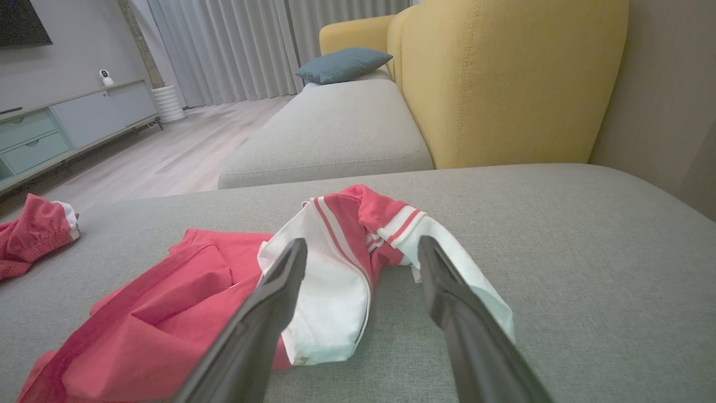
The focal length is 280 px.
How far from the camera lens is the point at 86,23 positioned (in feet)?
7.77

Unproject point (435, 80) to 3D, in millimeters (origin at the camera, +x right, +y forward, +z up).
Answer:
(179, 633, 331)

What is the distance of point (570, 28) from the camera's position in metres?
0.44

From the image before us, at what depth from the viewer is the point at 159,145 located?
2.35 metres

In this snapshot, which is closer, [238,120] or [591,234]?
[591,234]

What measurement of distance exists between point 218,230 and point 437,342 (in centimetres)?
31.6

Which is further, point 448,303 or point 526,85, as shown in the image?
point 526,85

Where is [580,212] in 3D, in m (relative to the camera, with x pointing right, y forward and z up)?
(0.276, 0.335, 0.014)

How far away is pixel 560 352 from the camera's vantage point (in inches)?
8.11

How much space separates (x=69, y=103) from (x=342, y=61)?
2.05m

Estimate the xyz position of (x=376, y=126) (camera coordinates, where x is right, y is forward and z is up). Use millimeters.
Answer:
(53, 788, 280)

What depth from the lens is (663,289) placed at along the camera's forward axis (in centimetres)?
23.5

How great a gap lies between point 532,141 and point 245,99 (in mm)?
3964

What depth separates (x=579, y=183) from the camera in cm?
39.6

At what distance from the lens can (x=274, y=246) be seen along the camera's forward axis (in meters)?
0.23

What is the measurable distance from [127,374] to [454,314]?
0.758ft

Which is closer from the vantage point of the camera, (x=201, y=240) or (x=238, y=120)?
(x=201, y=240)

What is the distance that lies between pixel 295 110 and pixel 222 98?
10.932 ft

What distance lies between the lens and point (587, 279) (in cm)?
25.3

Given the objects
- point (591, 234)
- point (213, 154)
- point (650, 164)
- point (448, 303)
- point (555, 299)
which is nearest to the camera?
point (448, 303)

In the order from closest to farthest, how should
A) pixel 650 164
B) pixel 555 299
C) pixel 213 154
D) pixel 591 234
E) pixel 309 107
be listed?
pixel 555 299, pixel 591 234, pixel 650 164, pixel 309 107, pixel 213 154

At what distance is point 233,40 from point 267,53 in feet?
1.41

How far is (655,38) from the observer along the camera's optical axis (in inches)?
16.22
